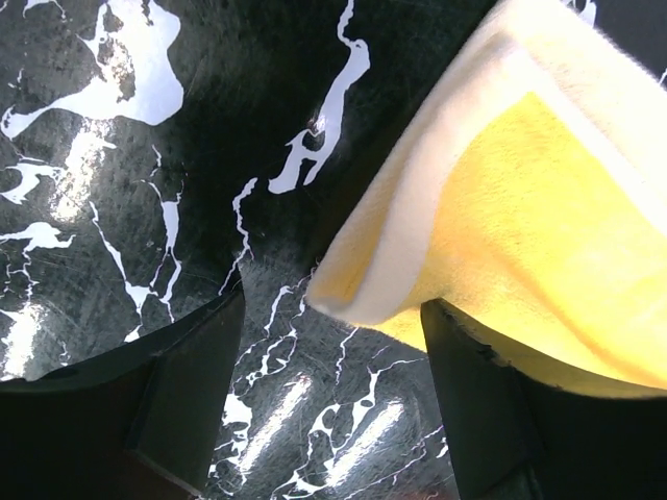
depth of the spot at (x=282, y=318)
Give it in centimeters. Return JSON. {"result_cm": 16.1}
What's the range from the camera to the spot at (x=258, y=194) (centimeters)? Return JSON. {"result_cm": 13.3}
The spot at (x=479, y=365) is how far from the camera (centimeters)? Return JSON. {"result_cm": 9.1}
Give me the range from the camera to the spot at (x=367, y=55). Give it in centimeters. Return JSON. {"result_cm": 11.9}
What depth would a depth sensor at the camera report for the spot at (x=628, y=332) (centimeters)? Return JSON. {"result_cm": 18.5}
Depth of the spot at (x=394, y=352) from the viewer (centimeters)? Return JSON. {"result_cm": 18.3}
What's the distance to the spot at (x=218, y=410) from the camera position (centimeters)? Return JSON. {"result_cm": 12.2}
